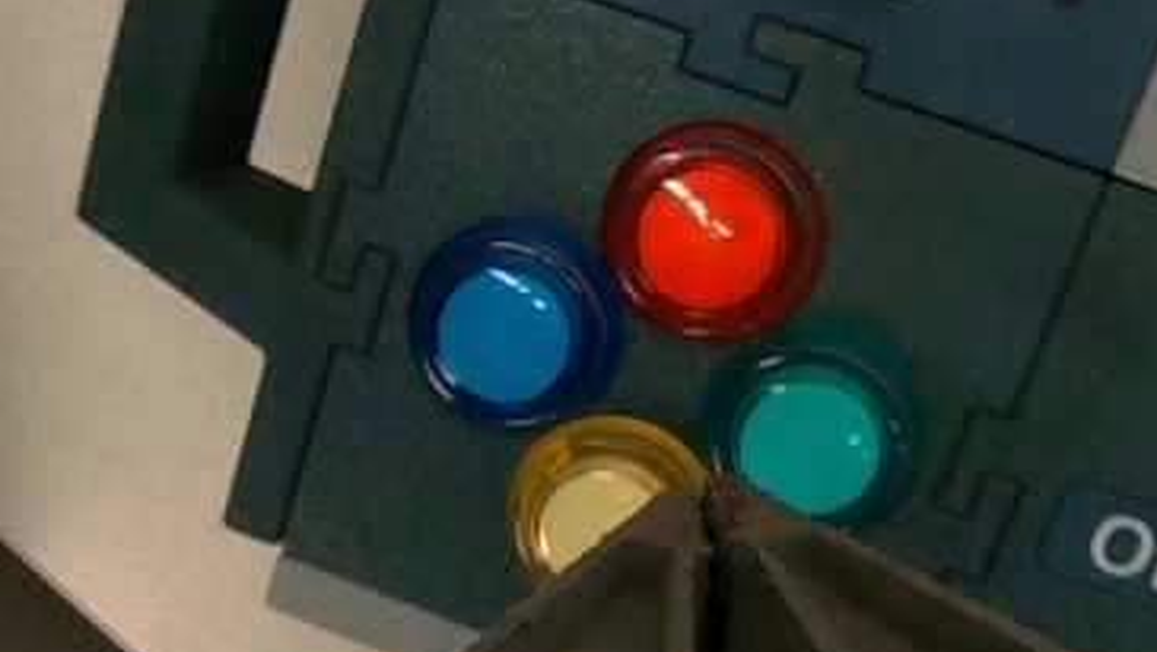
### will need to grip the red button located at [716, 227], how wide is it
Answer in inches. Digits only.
1.3

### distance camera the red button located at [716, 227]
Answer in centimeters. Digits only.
19.4

